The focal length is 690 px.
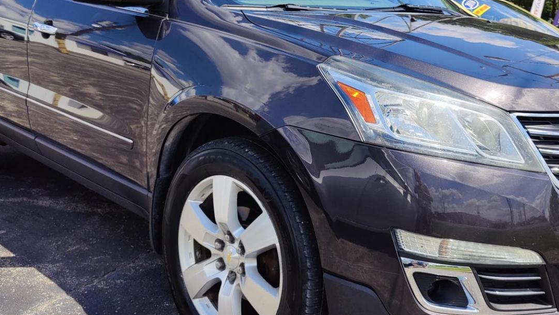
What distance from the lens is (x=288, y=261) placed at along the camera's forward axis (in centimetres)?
214

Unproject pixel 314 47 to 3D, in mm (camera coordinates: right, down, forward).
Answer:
(115, -361, 2239)

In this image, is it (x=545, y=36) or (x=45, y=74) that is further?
(x=45, y=74)

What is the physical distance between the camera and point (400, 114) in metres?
2.01

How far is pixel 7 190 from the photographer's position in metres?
4.49

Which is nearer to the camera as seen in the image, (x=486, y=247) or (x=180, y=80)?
(x=486, y=247)

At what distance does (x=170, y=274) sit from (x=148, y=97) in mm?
695

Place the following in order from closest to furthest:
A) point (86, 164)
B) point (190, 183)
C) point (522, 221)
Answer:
point (522, 221), point (190, 183), point (86, 164)

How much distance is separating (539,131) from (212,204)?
1136 mm

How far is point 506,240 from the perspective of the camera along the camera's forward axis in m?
1.93

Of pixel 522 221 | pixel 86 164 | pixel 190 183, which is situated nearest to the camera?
pixel 522 221

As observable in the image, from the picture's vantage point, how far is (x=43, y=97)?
3.49 meters

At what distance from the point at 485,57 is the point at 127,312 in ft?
5.78

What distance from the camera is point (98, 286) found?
125 inches

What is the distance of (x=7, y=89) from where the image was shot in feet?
12.6

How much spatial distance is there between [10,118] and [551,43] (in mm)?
2850

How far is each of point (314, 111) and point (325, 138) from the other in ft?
0.33

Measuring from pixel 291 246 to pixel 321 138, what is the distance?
1.12ft

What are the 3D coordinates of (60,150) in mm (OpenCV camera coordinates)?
(-1079, -36, 3463)

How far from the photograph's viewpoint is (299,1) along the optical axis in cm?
288

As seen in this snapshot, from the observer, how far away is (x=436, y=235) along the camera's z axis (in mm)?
1916

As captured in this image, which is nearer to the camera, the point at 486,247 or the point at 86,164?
the point at 486,247

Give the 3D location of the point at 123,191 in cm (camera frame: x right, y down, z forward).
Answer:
(-67, 14, 304)
